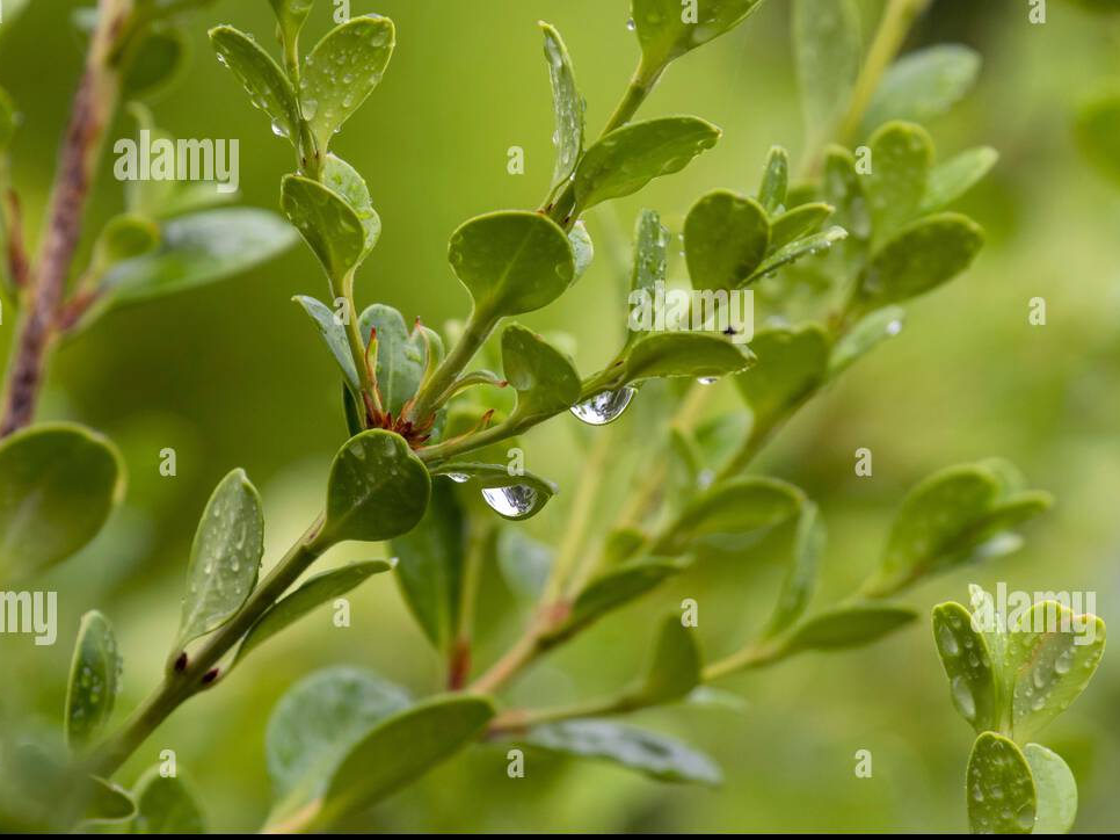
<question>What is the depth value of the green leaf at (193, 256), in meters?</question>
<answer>0.206 m.</answer>
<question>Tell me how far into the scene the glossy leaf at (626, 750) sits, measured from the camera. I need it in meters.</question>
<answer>0.193 m.</answer>
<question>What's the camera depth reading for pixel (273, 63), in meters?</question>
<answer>0.153 m.</answer>
